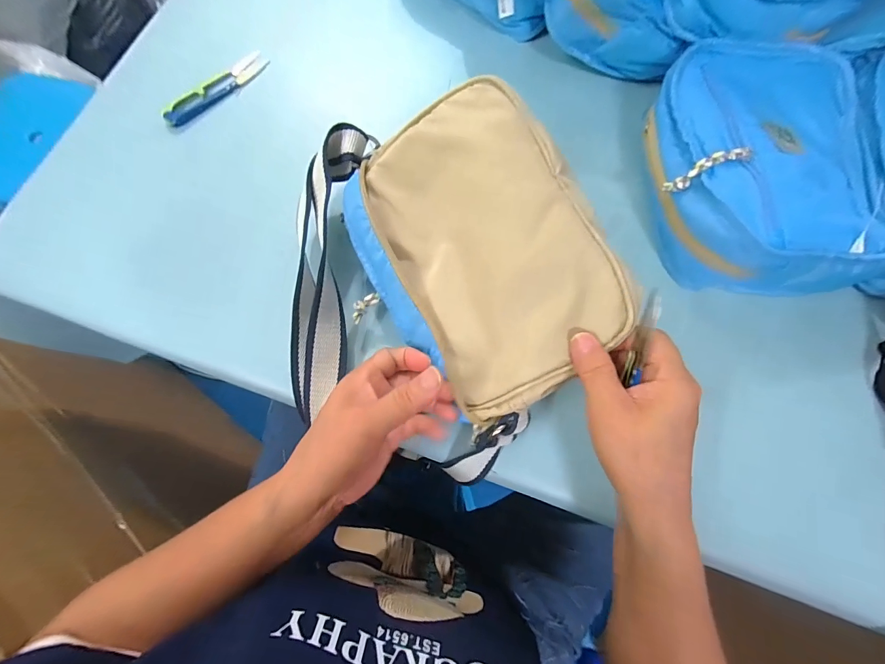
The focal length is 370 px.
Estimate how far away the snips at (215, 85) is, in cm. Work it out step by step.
Edge pixels: (166, 122), (265, 58)
Real span: about 12.3 cm
Span in the image = sqrt((265 - 166)^2 + (122 - 58)^2) = 118 px
Distance from the camera = focal length * real span / span in the image = 370 * 12.3 / 118 = 38.6 cm
